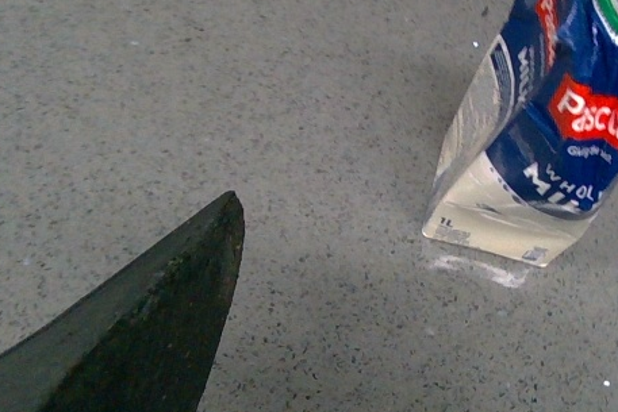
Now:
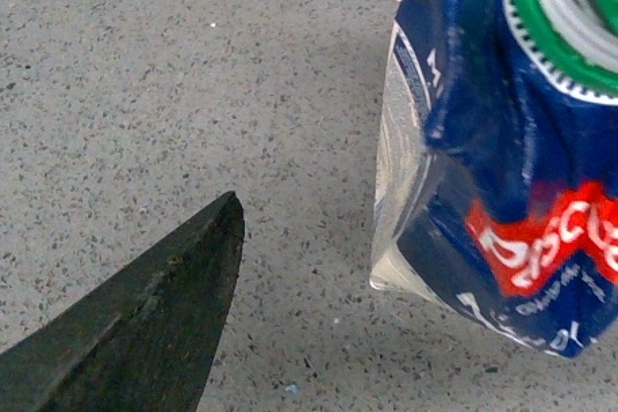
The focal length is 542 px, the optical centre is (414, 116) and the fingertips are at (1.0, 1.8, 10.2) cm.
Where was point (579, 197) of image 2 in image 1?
[607, 104]
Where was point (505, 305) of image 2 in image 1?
[561, 147]
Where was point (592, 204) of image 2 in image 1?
[613, 110]
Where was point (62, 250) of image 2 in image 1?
[205, 157]
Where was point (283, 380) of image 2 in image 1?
[347, 282]
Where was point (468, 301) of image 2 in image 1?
[530, 172]
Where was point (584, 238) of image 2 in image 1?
[605, 131]
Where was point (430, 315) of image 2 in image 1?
[462, 264]
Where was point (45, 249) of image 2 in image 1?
[193, 153]
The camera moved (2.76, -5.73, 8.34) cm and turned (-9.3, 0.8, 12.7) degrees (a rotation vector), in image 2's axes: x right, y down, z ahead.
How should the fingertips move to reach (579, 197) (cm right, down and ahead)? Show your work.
Same point in image 1: (607, 104)
Lens distortion: small
With the camera's turn undone = (607, 104) rotated by (9.3, -0.8, -12.7) degrees = (586, -27)
Shift in y = -27 − 197 = -224 px
Pixels from centre = -27 − 116 = -143 px
Depth = (focal length × move down − pixels from centre × move ahead) ÷ shift = (542 × (-5.73) − (-143) × 8.34) ÷ (-224) = (-3105.66 − (-1192.62)) ÷ (-224) = -1913.04 ÷ (-224) = 8.5 cm
Right of the camera = (x − centre x) × depth ÷ focal length = (579 − 414) × 8.5 ÷ 542 = 2.6 cm
Down from the camera = (y − centre y) × depth ÷ focal length = (197 − 116) × 8.5 ÷ 542 = 1.3 cm
From the fingertips = (right, down, depth) − fingertips = (2.6, 1.3, 8.5) − (1.0, 1.8, 10.2) = (1.6, -0.5, -1.7) cm
Would closing now pinch that exact spot? maybe
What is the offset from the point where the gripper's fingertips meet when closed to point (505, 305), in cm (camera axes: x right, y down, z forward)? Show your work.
Same point in image 1: (561, 147)
Lens distortion: small
With the camera's turn undone = (561, 147) rotated by (9.3, -0.8, -12.7) degrees = (548, 27)
Shift in y = 27 − 305 = -278 px
Pixels from centre = 27 − 116 = -89 px
Depth = (focal length × move down − pixels from centre × move ahead) ÷ shift = (542 × (-5.73) − (-89) × 8.34) ÷ (-278) = (-3105.66 − (-742.26)) ÷ (-278) = -2363.4 ÷ (-278) = 8.5 cm
Right of the camera = (x − centre x) × depth ÷ focal length = (505 − 414) × 8.5 ÷ 542 = 1.4 cm
Down from the camera = (y − centre y) × depth ÷ focal length = (305 − 116) × 8.5 ÷ 542 = 3.0 cm
From the fingertips = (right, down, depth) − fingertips = (1.4, 3.0, 8.5) − (1.0, 1.8, 10.2) = (0.4, 1.2, -1.7) cm
Would closing now pinch that exact spot? yes
